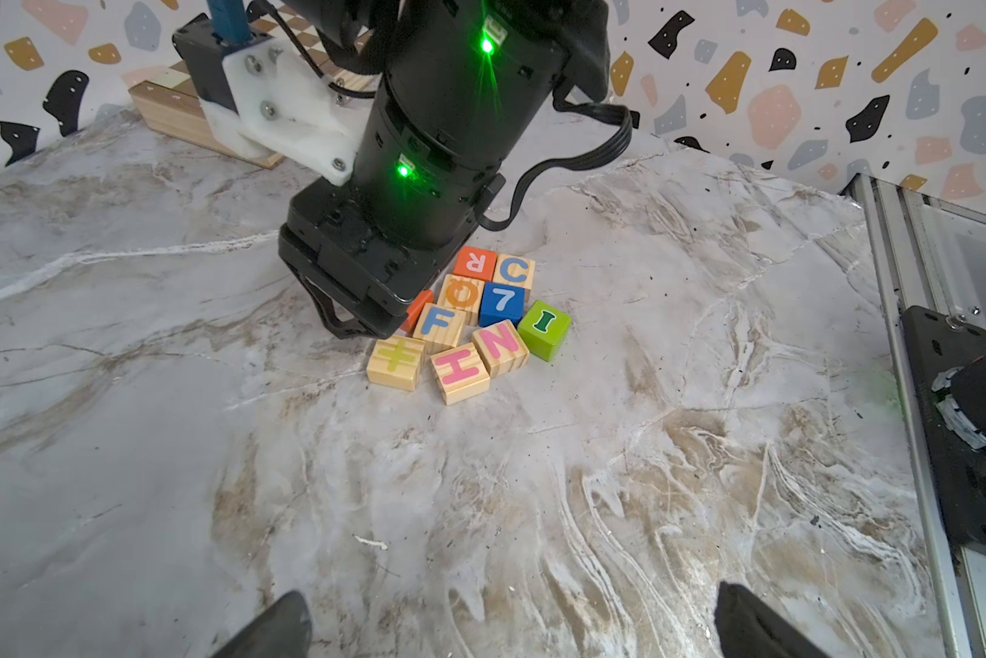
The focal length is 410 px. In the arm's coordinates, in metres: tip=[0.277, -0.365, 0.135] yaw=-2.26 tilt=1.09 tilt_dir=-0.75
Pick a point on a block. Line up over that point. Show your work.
Block: at (545, 324)
Where the gripper would land: (489, 652)
Error right in the image ≈ 0.032 m
Error up in the image ≈ 0.177 m
Image right, in the arm's axes = (cos(yaw), sin(yaw)) = (cos(-2.26), sin(-2.26)) = (-0.636, -0.772)
Image up, in the arm's axes = (-sin(yaw), cos(yaw)) = (0.772, -0.636)
Move = error right × image right + error up × image up = 0.032 × (-0.636, -0.772) + 0.177 × (0.772, -0.636) = (0.116, -0.137) m
Goal = tip + move = (0.277, -0.365) + (0.116, -0.137) = (0.393, -0.502) m
Length of the move = √(0.116² + (-0.137)²) = 0.180 m
Lined up before moving (within 0.02 m)? 0.180 ≥ 0.02, so no
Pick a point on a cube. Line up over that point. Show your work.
Cube: at (396, 359)
Where the gripper would land: (489, 652)
Error right in the image ≈ -0.064 m
Error up in the image ≈ 0.144 m
Image right, in the arm's axes = (cos(yaw), sin(yaw)) = (cos(-2.26), sin(-2.26)) = (-0.636, -0.772)
Image up, in the arm's axes = (-sin(yaw), cos(yaw)) = (0.772, -0.636)
Move = error right × image right + error up × image up = -0.064 × (-0.636, -0.772) + 0.144 × (0.772, -0.636) = (0.152, -0.042) m
Goal = tip + move = (0.277, -0.365) + (0.152, -0.042) = (0.429, -0.407) m
Length of the move = √(0.152² + (-0.042)²) = 0.158 m
Lined up before moving (within 0.02 m)? 0.158 ≥ 0.02, so no
